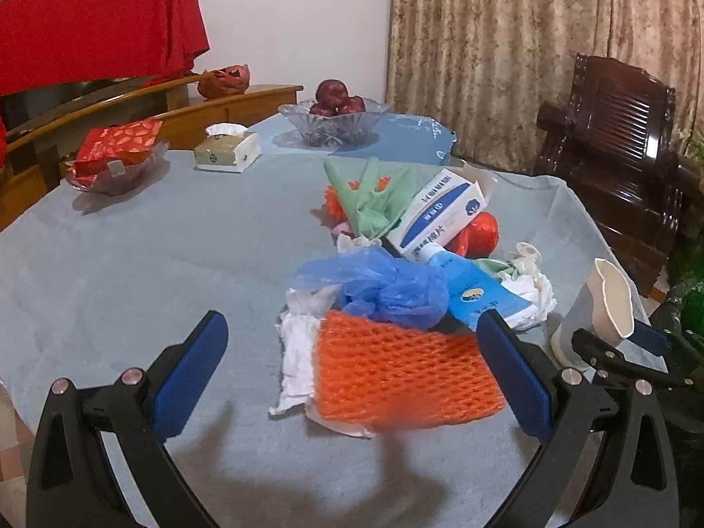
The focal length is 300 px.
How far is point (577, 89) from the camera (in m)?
1.25
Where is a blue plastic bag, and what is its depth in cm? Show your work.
Position in the image: (385, 289)
Edges: (304, 264), (447, 303)
Apparent span = sqrt((447 - 304)**2 + (303 - 264)**2) = 148 px
Physical span ~ 10.8 cm
Depth = focal length * physical span / apparent span = 300 * 10.8 / 148 = 21.9 cm
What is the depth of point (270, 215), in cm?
39.8
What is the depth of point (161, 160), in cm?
61.8
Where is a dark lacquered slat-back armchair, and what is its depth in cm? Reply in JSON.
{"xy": [592, 153], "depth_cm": 128.0}
